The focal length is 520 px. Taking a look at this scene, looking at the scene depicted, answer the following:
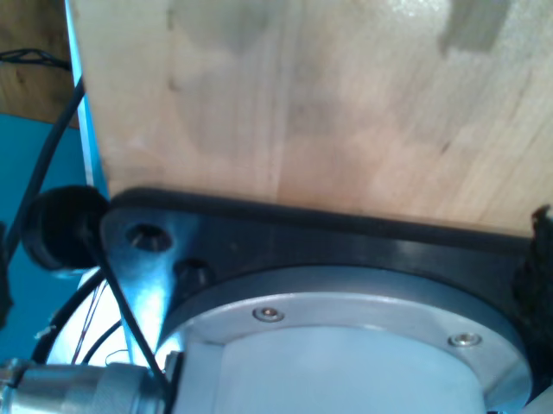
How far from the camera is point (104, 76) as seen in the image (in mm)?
110

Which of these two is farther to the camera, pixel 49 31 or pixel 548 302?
pixel 49 31

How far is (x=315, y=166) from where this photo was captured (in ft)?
0.41

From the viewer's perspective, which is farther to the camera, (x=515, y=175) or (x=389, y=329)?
(x=389, y=329)

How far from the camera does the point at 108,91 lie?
0.369ft

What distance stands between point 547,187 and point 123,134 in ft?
0.32

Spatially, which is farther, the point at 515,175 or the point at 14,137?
the point at 14,137

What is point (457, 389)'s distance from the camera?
0.14 meters

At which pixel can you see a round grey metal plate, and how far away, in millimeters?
(363, 311), 137 millimeters

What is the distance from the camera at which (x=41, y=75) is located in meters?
1.09

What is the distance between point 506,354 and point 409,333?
0.098 ft

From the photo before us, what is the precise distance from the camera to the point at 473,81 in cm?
10.3

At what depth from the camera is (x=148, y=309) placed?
0.17 meters

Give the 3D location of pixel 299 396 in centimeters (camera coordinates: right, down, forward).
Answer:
(0.6, 4.5, 12.8)

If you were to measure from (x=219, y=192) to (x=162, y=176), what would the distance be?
0.049ft

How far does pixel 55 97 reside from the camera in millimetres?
1134

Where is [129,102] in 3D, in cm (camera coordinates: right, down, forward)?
(-3.1, -2.3, 11.4)

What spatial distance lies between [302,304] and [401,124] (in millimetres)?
53
